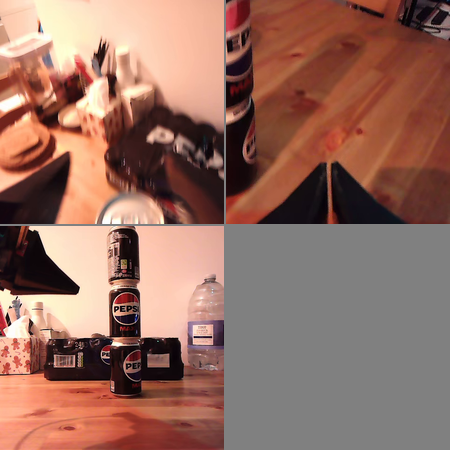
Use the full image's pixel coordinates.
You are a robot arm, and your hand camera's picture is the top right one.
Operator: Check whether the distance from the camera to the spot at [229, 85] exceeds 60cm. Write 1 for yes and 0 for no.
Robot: 0
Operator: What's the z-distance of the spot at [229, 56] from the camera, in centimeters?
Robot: 22.3cm
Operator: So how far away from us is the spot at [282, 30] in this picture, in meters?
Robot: 0.616m
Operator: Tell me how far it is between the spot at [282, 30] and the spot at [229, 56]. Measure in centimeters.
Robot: 41.2cm
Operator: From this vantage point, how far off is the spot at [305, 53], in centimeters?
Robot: 56.1cm
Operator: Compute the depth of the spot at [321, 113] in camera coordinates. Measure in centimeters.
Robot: 44.5cm
